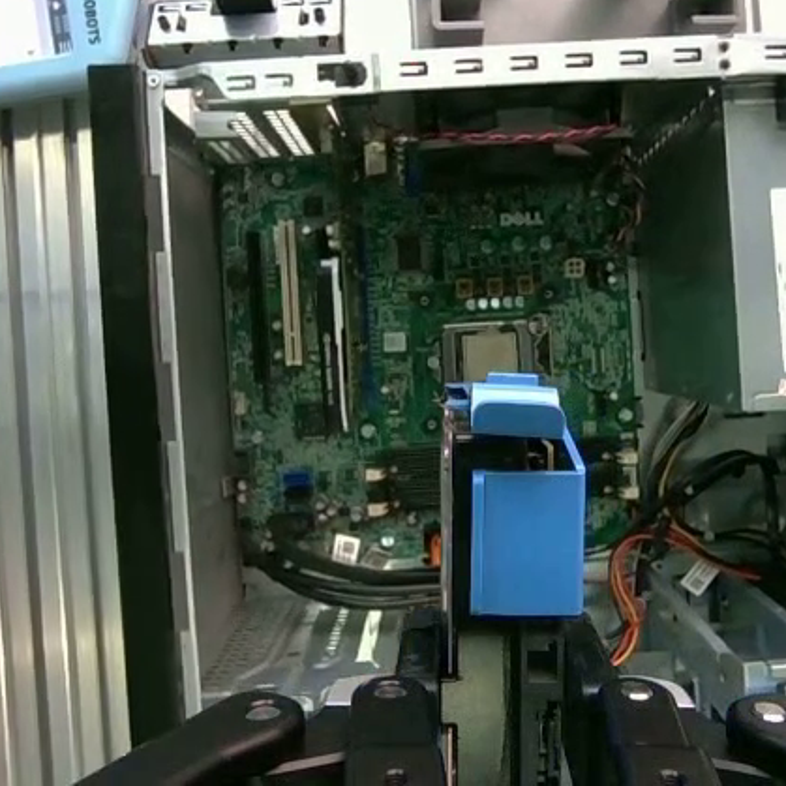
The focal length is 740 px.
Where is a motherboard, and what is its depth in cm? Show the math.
Position in the image: (400, 271)
Edges: (230, 361), (635, 340)
Size in pixels = √((635 - 230)² + (361 - 340)²) = 406 px
Actual size ≈ 24.4 cm
Depth = focal length · actual size / size in pixels = 740 · 24.4 / 406 = 44.5 cm
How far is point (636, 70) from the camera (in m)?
0.294
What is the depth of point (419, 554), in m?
0.440
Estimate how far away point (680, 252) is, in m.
0.382
